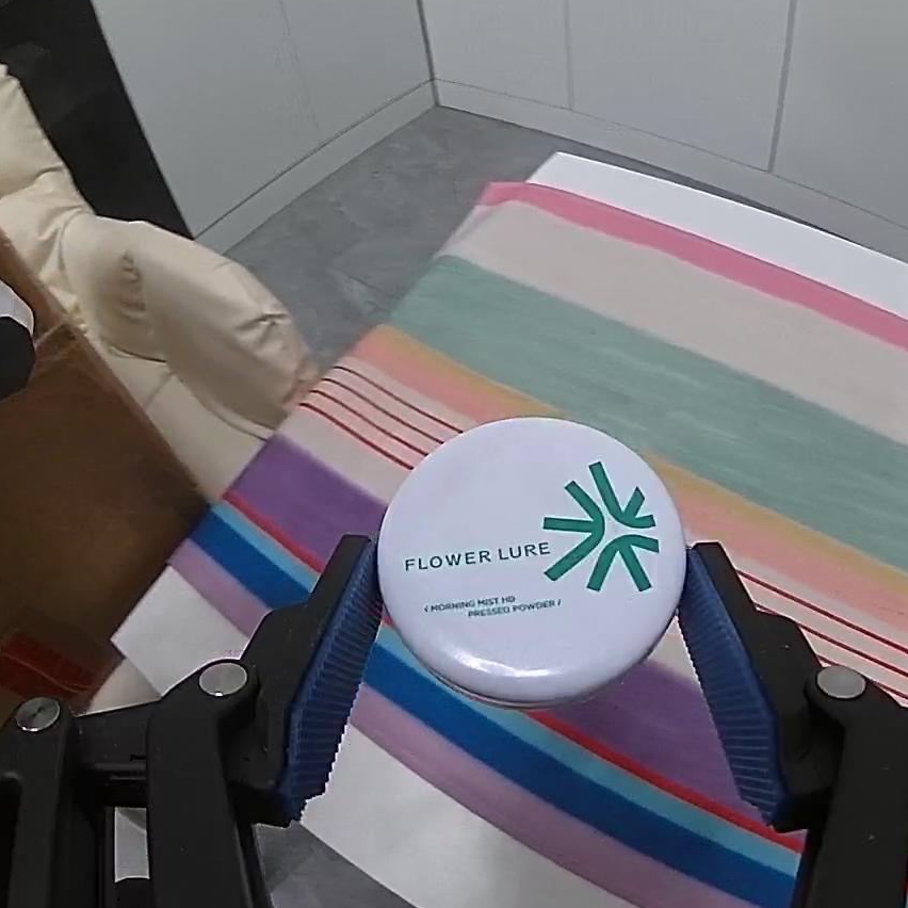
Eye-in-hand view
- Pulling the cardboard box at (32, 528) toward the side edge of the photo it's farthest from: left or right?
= right
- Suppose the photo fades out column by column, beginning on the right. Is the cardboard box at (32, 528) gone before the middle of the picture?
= no
